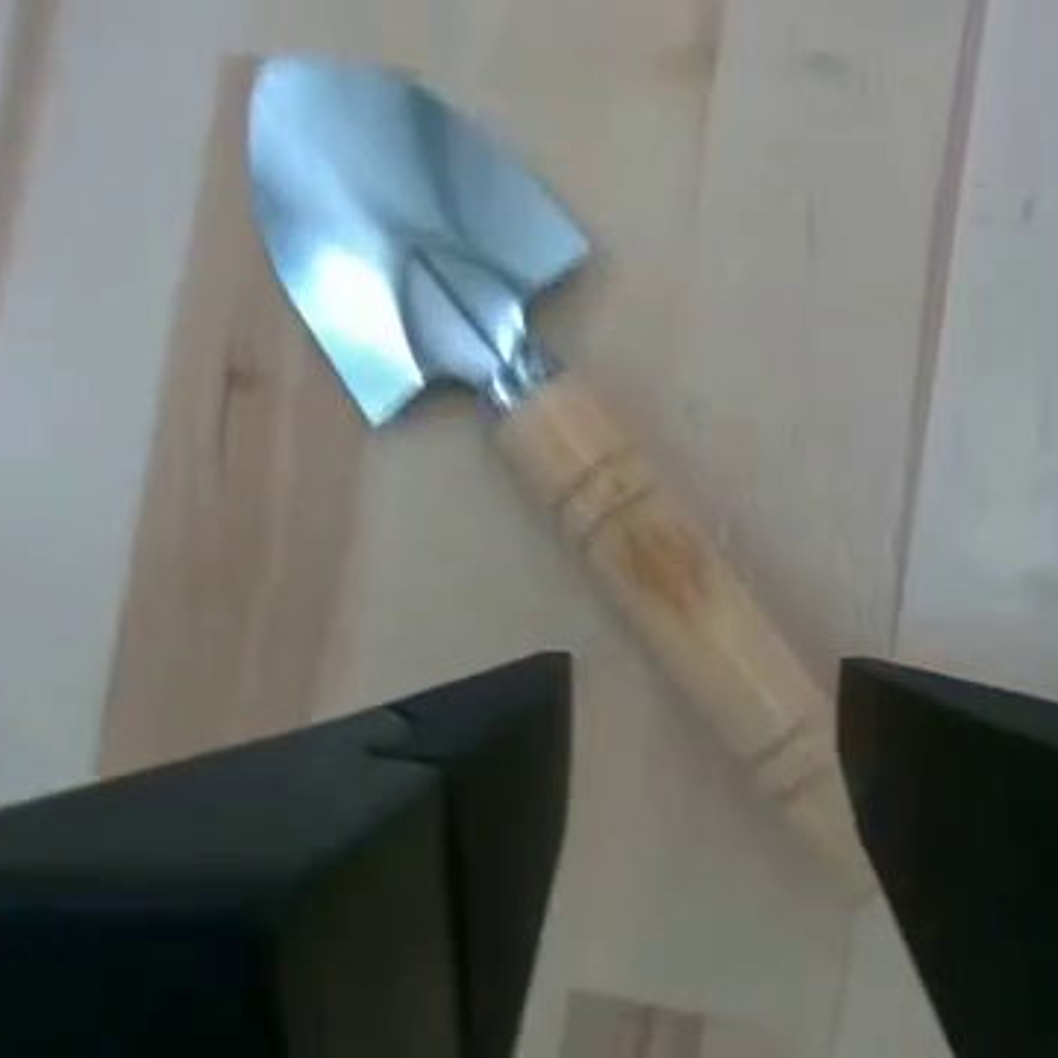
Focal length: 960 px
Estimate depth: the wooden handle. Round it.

~0.16 metres

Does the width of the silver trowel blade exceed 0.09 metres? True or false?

false

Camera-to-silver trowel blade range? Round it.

~0.17 metres

